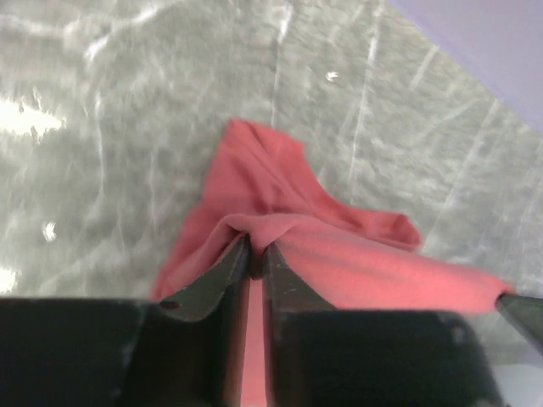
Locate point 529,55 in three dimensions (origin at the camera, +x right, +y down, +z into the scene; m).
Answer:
(0.272, -0.158, 0.345)

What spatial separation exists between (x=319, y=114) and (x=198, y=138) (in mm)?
116

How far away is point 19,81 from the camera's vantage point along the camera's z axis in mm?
192

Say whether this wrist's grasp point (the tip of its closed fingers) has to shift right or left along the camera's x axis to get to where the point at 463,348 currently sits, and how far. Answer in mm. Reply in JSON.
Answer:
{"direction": "right", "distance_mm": 25}

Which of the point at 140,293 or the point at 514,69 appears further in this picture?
the point at 514,69

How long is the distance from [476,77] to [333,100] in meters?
0.23

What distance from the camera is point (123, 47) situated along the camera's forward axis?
0.21m

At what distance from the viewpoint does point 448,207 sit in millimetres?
425

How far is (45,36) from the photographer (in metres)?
0.19

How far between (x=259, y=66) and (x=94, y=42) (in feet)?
0.38

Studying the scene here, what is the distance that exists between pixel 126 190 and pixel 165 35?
0.11 metres

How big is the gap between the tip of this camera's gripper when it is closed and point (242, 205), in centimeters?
10.7

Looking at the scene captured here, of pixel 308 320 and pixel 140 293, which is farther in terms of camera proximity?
pixel 140 293

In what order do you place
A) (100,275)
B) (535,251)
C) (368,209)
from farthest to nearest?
(535,251) → (368,209) → (100,275)

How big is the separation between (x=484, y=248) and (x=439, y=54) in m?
0.29

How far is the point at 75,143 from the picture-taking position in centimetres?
21.1

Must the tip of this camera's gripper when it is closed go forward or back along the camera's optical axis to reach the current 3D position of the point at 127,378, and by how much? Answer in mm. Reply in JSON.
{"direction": "back", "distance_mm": 104}

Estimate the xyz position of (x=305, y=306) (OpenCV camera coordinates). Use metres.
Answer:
(0.008, 0.023, 0.077)

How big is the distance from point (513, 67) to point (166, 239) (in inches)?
16.37

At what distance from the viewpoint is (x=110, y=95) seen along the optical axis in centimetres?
21.6

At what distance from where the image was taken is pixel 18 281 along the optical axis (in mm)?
208

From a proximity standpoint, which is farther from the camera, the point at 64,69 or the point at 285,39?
the point at 285,39

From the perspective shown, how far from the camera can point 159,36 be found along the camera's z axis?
22.5 centimetres

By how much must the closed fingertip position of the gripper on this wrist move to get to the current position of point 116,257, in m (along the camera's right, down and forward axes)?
(-0.104, 0.019, 0.086)

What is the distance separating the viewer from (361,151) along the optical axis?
334 mm

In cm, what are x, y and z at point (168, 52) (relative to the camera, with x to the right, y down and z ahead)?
(-7.1, -10.7, 22.9)

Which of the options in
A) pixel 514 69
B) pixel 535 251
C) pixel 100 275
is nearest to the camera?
pixel 100 275
